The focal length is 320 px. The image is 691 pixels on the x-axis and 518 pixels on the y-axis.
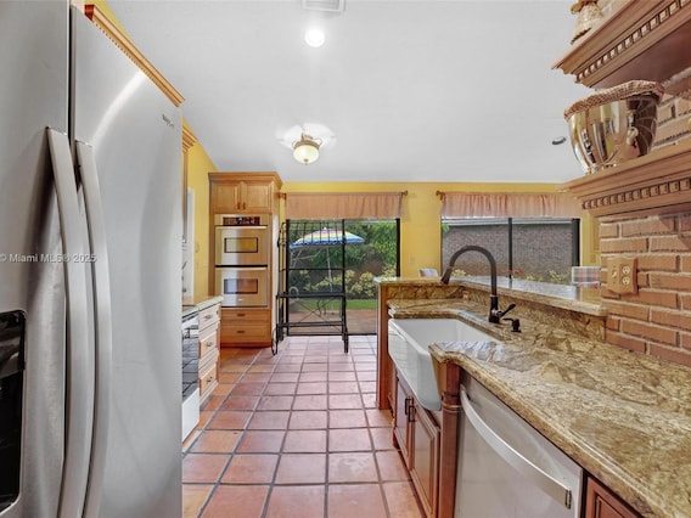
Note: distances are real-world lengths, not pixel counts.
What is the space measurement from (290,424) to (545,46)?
3.83m

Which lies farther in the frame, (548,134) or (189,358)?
(548,134)

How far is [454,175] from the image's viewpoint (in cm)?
515

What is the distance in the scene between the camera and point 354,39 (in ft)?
8.82

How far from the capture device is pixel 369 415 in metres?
2.51

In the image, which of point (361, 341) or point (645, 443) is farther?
point (361, 341)

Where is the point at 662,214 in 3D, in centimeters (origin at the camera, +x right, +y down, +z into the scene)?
(102, -14, 108)

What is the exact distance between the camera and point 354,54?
283cm

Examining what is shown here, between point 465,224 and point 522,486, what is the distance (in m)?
5.10

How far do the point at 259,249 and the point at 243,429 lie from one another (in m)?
2.51

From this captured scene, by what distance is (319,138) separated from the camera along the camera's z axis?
4.01 meters

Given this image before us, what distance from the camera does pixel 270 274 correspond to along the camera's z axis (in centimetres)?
440

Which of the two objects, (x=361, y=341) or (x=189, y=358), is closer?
(x=189, y=358)

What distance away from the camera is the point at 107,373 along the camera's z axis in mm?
571

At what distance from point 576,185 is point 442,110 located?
2902 mm

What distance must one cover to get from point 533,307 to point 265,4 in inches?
109

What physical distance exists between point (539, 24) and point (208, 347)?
382 centimetres

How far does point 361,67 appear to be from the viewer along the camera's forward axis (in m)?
2.99

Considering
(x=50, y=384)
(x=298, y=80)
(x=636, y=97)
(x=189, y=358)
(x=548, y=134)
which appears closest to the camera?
(x=50, y=384)

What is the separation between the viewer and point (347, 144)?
424 cm

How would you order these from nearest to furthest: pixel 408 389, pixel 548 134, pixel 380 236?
pixel 408 389, pixel 548 134, pixel 380 236

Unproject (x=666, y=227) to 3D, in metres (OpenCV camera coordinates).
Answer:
(1.02, -0.10, 1.07)

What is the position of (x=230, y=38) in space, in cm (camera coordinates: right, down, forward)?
(-97, -185, 261)
